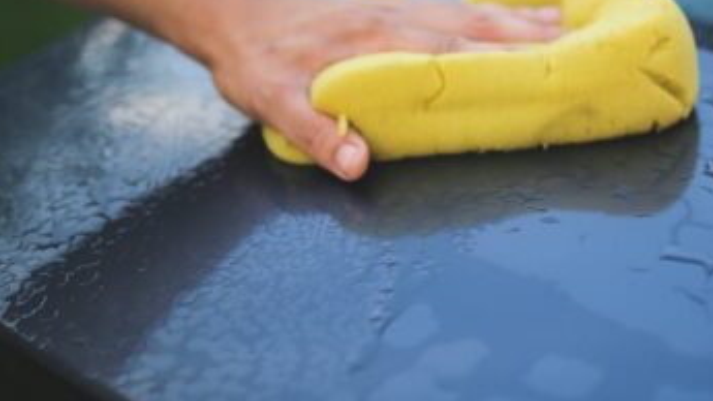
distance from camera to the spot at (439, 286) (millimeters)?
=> 588 mm
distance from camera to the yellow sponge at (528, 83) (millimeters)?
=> 674 mm
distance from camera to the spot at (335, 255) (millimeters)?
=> 615 mm
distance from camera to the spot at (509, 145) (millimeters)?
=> 680 mm
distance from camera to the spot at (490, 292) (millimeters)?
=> 582 mm
